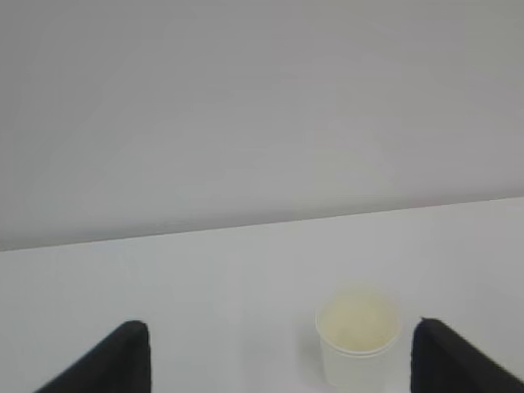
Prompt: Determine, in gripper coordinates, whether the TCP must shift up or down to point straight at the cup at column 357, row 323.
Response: down

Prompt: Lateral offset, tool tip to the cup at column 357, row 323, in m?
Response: right: 0.072 meters

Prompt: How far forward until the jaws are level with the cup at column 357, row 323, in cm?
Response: 28.3 centimeters

